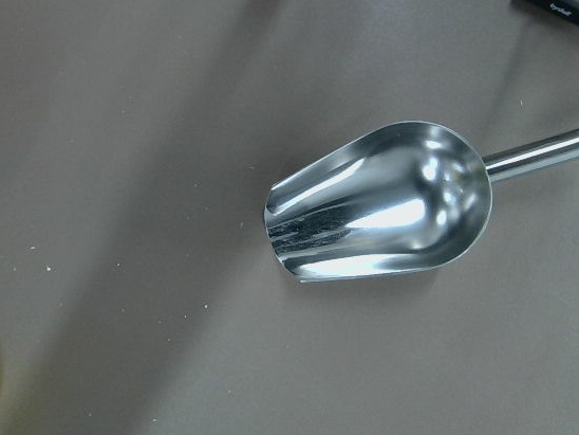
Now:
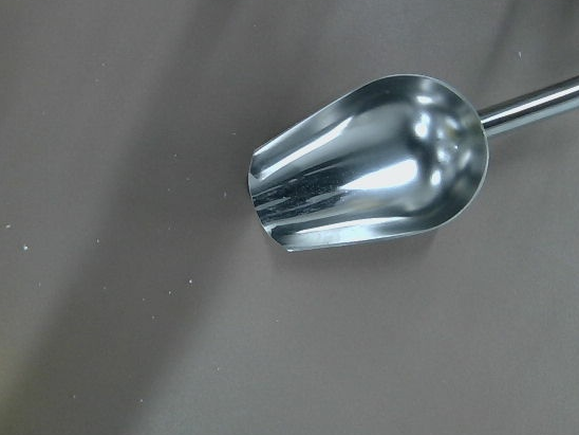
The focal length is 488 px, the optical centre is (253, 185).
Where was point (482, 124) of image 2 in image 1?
[486, 170]
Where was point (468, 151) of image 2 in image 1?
[473, 194]
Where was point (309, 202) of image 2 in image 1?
[320, 236]
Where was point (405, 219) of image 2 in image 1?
[411, 256]
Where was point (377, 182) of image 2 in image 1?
[386, 220]
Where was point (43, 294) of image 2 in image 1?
[64, 314]
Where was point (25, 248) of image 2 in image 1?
[48, 269]
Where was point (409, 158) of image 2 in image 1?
[417, 198]
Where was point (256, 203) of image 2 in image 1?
[271, 235]
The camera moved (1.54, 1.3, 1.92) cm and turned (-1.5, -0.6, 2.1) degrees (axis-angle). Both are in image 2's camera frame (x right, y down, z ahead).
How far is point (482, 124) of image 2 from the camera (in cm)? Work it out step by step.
In image 1: (486, 170)
Lens distortion: small
Corrected for the turn = (486, 170) rotated by (1.5, 0.6, -2.1) degrees = (492, 148)
Parallax in y = 148 - 124 = 24 px
Pixels from centre = 148 - 185 = -37 px
Depth = (focal length * move down - pixels from centre * move ahead) / parallax = (488 * 1.3 - (-37) * 1.92) / 24 = (634.4 - (-71.04)) / 24 = 705.44 / 24 = 29.4 cm
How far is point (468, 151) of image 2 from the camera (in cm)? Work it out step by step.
In image 1: (473, 194)
Lens distortion: small
Corrected for the turn = (473, 194) rotated by (1.5, 0.6, -2.1) degrees = (479, 173)
Parallax in y = 173 - 151 = 22 px
Pixels from centre = 173 - 185 = -12 px
Depth = (focal length * move down - pixels from centre * move ahead) / parallax = (488 * 1.3 - (-12) * 1.92) / 22 = (634.4 - (-23.04)) / 22 = 657.44 / 22 = 29.9 cm
